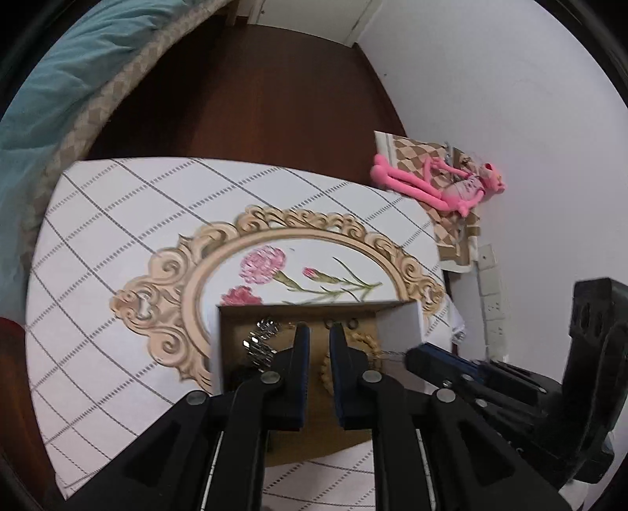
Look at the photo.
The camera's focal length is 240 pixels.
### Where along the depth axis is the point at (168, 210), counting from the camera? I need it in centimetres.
Approximately 21.5 cm

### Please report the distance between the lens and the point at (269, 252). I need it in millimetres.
Approximately 245 mm

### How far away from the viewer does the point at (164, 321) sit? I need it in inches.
Approximately 7.4 in

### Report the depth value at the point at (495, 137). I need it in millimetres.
Approximately 593 mm

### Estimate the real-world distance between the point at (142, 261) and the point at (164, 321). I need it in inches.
Approximately 2.5 in

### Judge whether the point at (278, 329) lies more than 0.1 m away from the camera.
Yes

